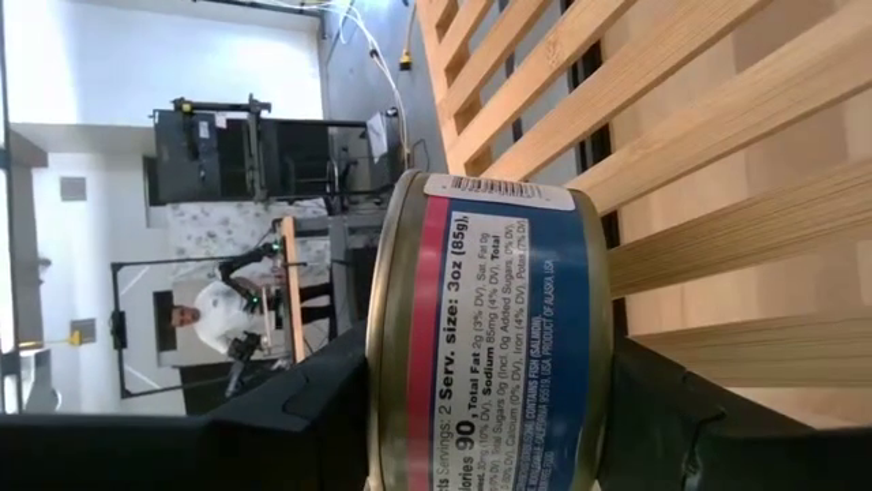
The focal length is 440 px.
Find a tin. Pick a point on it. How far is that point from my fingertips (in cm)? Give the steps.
Where the fingertips would meet: pixel (480, 327), depth ≈ 11.0 cm
Tin: pixel (488, 326), depth ≈ 7.7 cm
Ahead = object depth − fingertip depth = 7.7 − 11.0 = -3.3 cm
Right of the fingertips ≈ -0.2 cm
Down from the fingertips ≈ -0.6 cm
Straight-line distance = √(ahead² + right² + down²) = √((-3.3)² + (-0.2)² + (-0.6)²) = 3.4 cm
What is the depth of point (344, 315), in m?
2.800
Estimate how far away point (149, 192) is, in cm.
395.8
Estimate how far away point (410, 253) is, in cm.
8.1
